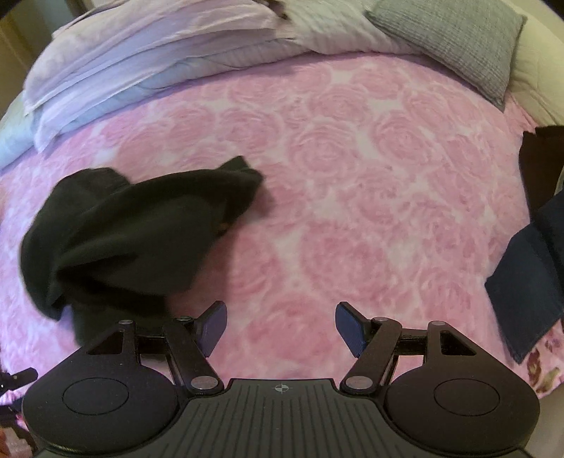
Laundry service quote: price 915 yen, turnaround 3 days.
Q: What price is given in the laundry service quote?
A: 915 yen
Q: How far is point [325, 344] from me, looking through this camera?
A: Point [325, 344] sits about 11.9 inches away.
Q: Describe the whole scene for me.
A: A black two-fingered gripper is held open over a bed with a pink, rose-patterned cover. A crumpled dark green or grey garment lies on the left, and more dark fabric is at the right edge. Pillows and light-coloured bedding are piled along the top.
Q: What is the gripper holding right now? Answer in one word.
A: Nothing
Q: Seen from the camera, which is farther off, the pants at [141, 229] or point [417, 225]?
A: Point [417, 225], it's more distant.
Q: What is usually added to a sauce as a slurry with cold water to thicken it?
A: Cornstarch
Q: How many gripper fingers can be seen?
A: There are two gripper fingers.
